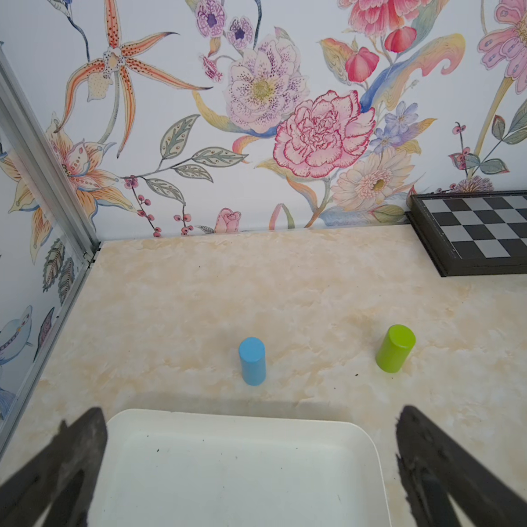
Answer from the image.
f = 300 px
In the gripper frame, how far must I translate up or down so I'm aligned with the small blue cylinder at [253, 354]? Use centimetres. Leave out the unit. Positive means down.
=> 15.1
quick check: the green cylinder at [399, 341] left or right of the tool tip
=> right
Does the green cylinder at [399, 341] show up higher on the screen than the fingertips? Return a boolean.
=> true
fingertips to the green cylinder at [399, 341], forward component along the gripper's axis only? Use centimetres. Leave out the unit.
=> 19.3
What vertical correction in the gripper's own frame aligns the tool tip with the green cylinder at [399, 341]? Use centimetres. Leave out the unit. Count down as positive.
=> 14.0
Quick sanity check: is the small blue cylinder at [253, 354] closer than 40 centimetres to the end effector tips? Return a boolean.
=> true
